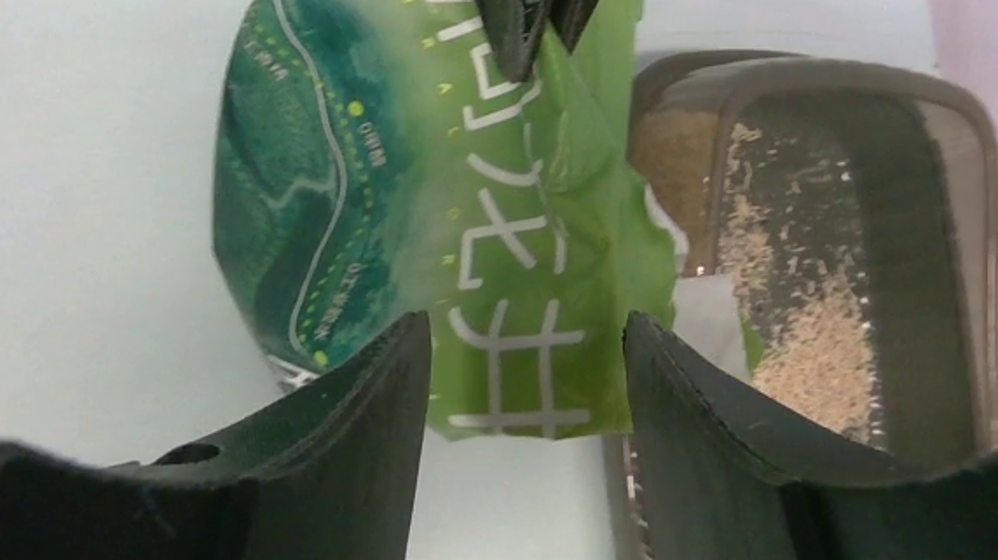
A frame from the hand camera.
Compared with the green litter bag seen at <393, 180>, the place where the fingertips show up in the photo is lower.
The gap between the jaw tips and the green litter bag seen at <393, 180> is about 0.089 m.
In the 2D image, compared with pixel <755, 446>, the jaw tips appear higher.
